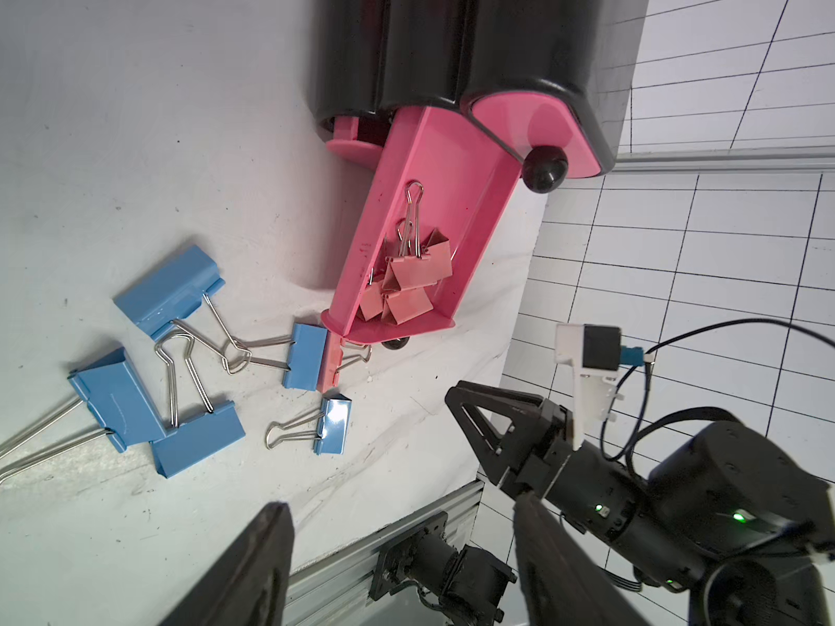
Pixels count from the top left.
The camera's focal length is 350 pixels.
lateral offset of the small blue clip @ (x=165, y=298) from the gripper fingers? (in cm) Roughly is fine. left by 13cm
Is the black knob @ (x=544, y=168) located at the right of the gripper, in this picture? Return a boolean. true
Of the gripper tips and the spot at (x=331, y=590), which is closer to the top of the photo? the gripper tips
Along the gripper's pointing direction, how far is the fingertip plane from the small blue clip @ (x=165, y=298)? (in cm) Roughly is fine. 12cm
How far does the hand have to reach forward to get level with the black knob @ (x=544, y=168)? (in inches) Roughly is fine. 8in
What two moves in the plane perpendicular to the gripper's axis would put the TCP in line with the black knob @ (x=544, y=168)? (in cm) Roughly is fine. right by 11cm, up by 6cm
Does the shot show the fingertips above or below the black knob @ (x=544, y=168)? below
